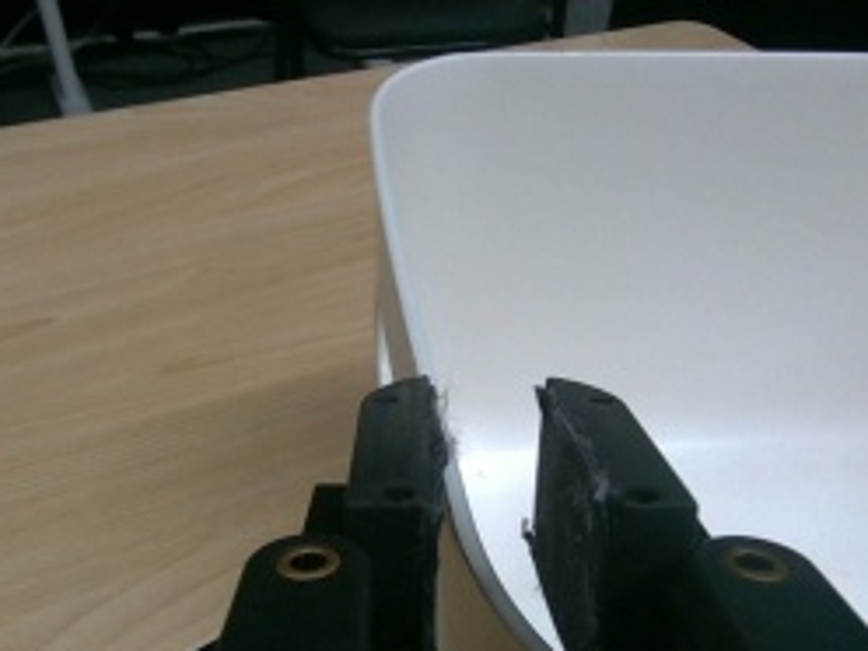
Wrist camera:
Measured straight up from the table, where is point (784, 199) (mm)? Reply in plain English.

It's 100 millimetres up.

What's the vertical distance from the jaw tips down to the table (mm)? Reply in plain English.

I'd estimate 137 millimetres.

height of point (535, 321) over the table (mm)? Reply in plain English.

Its height is 56 millimetres.

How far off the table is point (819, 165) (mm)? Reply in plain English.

Its height is 112 millimetres.

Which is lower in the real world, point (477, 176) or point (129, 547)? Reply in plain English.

Point (129, 547) is lower.

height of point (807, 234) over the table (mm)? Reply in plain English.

Its height is 87 millimetres.

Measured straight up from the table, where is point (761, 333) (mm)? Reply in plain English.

It's 48 millimetres up.

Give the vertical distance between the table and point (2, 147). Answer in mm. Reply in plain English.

It's 0 millimetres up.

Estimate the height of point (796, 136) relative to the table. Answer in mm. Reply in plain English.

It's 122 millimetres up.

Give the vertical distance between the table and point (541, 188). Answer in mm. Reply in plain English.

It's 106 millimetres up.

